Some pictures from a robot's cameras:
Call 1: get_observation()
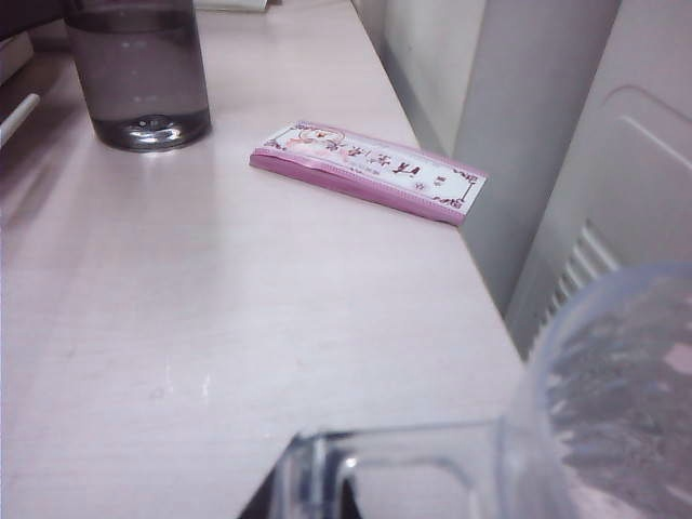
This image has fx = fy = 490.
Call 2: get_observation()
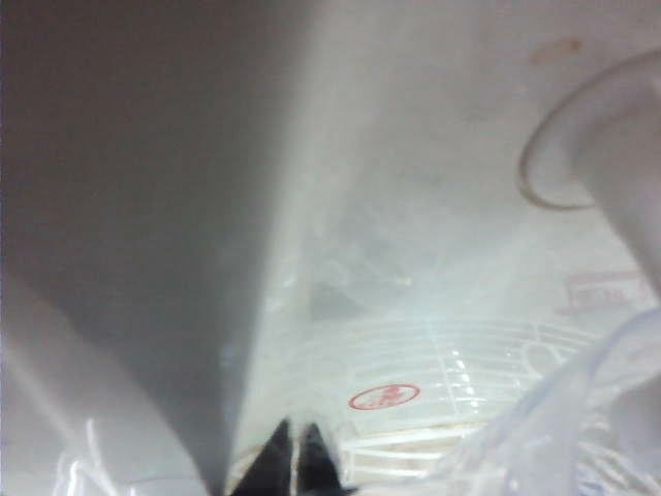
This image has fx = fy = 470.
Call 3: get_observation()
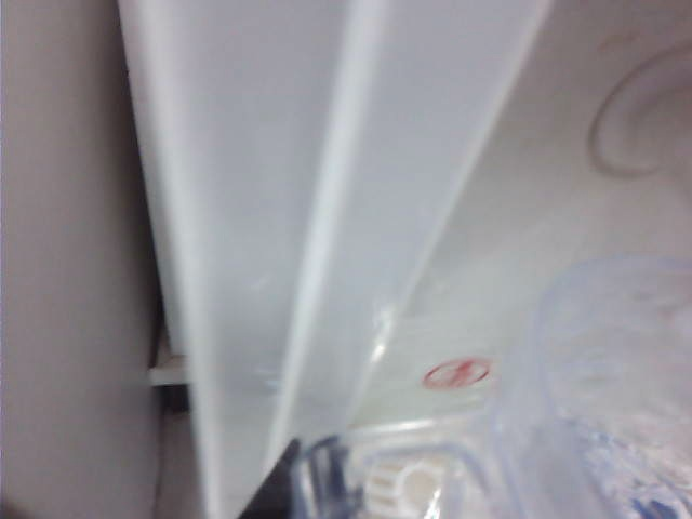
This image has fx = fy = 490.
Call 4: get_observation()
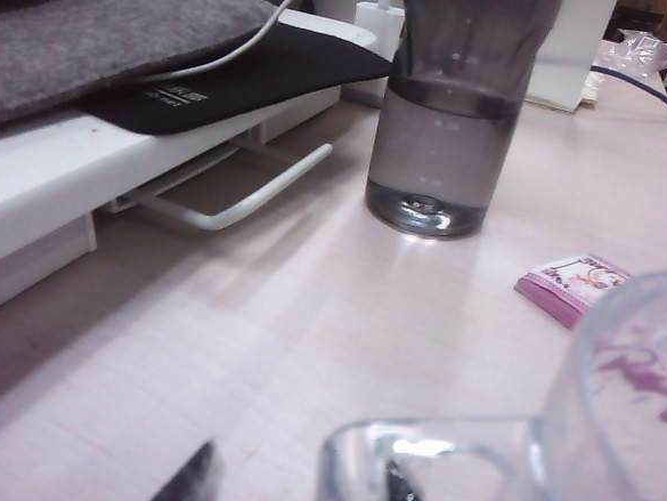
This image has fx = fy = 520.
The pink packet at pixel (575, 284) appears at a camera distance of 24.1 cm.
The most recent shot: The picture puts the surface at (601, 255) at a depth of 28.4 cm.
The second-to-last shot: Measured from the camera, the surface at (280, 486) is 8.1 cm away.
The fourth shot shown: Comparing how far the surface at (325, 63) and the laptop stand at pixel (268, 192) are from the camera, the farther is the surface at (325, 63).
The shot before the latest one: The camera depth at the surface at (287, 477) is 8.3 cm.
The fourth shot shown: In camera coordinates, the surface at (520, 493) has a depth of 15.7 cm.
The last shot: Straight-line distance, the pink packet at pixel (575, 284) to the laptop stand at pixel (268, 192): 14.8 cm.
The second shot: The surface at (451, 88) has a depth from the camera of 14.7 cm.
